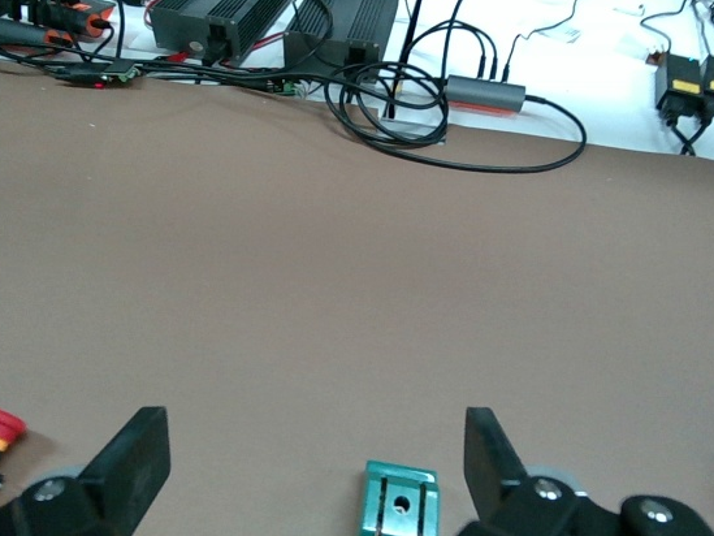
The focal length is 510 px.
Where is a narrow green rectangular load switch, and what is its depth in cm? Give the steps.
Position in the image: (399, 522)
Endpoints: (363, 509), (437, 519)
Span in pixels = √((437 − 363)² + (519 − 509)²) = 75 px
Actual span ≈ 4.0 cm
Distance from the camera = focal length × actual span / span in pixels = 510 × 4.0 / 75 = 27.2 cm
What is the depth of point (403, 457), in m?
0.332
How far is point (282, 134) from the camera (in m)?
0.555
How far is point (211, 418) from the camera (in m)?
0.343
